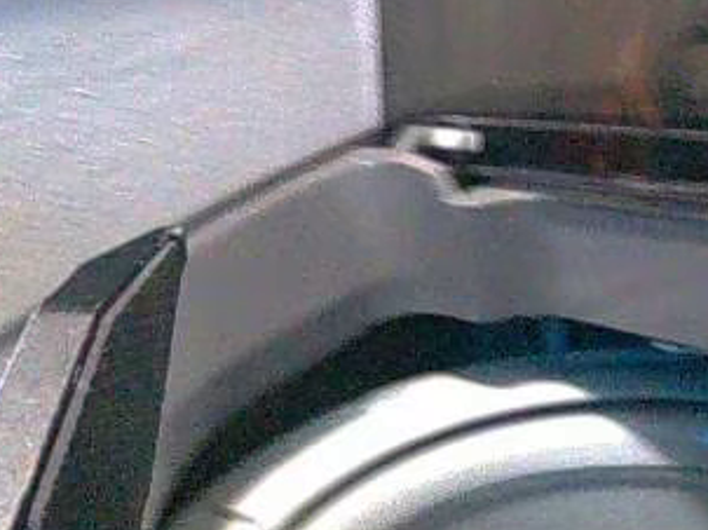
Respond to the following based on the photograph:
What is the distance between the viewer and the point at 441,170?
0.48 meters

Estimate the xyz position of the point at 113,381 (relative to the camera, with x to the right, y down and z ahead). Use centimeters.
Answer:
(-2.2, 1.0, 8.9)

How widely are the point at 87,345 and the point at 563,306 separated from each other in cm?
41.3

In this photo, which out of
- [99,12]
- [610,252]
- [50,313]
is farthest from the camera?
[99,12]

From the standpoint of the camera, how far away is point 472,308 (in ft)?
1.65

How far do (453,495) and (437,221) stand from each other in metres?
0.15

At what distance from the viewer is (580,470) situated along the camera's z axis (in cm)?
51.3

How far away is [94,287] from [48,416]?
0.02m

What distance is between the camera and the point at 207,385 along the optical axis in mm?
435

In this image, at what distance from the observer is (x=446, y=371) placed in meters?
0.52

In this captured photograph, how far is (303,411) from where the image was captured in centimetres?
49.2

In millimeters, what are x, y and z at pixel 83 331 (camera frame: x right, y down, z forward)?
(-24, 6, 88)

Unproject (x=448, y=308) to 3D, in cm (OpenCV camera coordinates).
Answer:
(5.0, 2.2, 50.7)

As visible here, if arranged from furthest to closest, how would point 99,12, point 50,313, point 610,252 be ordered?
point 99,12 > point 610,252 > point 50,313

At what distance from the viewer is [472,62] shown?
1.675 feet

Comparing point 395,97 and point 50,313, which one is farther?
point 395,97

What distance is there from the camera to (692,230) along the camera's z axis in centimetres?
40.9

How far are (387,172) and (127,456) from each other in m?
0.39

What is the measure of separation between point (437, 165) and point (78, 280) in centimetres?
39.0

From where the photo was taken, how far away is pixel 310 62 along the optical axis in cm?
68.0

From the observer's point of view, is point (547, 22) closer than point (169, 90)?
Yes

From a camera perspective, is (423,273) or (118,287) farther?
(423,273)

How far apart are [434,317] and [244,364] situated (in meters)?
0.11
